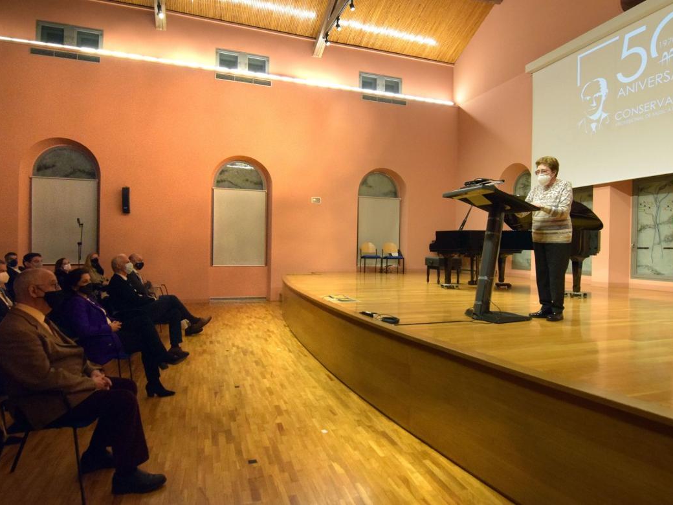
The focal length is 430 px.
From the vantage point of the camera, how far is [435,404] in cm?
238

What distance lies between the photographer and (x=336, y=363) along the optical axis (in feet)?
12.3

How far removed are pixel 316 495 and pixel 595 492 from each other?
3.62 feet

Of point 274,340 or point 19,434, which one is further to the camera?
point 274,340

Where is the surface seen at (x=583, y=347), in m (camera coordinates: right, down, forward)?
(1.41, 0.55, 2.51)

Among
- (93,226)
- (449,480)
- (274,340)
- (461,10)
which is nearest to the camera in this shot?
(449,480)

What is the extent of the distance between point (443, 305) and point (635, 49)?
500 centimetres

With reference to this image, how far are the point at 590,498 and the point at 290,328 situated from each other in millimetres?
4637

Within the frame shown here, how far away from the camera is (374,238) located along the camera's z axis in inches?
378

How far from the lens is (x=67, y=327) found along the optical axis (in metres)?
2.85

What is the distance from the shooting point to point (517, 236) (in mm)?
5925

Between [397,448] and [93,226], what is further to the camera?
[93,226]

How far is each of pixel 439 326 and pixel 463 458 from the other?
38.6 inches

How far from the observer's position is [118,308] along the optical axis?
386cm

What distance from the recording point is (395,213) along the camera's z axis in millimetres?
9841

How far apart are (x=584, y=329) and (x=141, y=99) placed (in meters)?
7.82

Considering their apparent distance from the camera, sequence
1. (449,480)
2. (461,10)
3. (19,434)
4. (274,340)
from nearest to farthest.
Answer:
1. (449,480)
2. (19,434)
3. (274,340)
4. (461,10)

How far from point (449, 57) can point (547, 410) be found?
1004 centimetres

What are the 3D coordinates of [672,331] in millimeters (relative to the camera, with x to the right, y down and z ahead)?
(2405, 564, 3166)

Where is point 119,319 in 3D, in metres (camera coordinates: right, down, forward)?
(-1.92, 0.59, 3.80)

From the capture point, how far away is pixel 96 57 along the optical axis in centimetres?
758

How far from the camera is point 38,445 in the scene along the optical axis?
238cm

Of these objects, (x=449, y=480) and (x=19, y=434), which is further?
(x=19, y=434)
